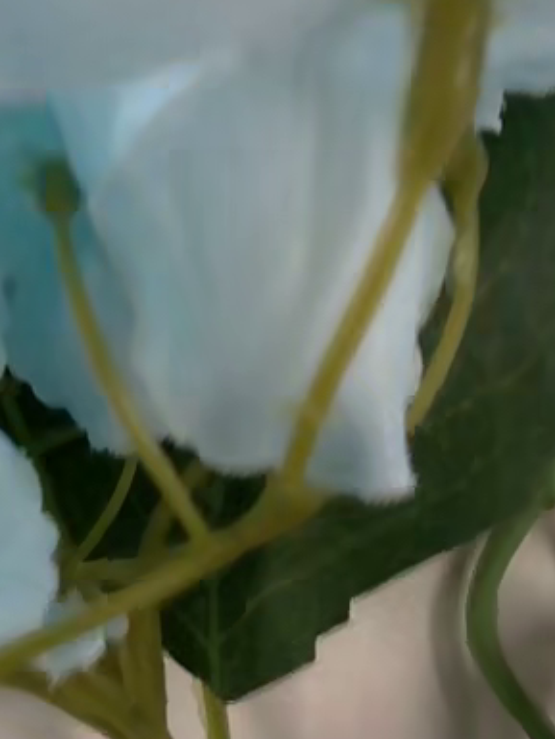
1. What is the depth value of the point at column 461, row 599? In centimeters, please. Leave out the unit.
11.7
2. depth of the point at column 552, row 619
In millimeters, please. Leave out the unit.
120
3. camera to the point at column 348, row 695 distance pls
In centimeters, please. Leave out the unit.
11.2
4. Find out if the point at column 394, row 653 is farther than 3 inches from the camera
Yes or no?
Yes
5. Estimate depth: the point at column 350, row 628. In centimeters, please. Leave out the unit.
11.3
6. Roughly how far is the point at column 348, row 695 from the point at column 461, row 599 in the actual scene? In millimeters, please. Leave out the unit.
23
